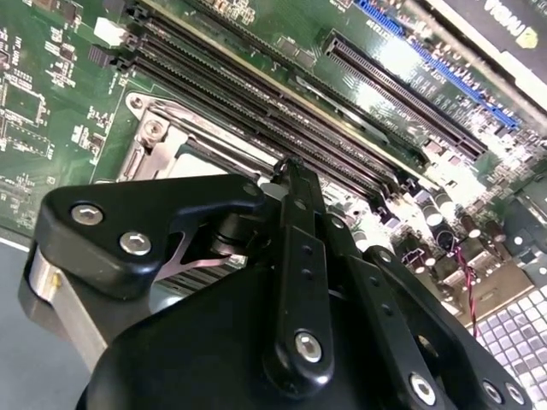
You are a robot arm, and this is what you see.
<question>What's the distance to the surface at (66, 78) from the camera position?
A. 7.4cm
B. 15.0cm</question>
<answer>B</answer>
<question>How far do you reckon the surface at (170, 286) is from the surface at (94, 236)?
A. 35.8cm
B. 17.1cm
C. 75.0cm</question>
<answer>B</answer>
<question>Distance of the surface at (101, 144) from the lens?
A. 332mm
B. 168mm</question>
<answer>B</answer>
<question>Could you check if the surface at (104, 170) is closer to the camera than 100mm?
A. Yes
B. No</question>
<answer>B</answer>
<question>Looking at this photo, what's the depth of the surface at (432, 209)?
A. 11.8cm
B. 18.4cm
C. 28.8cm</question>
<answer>B</answer>
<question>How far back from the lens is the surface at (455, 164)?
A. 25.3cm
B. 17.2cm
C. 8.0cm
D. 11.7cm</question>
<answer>B</answer>
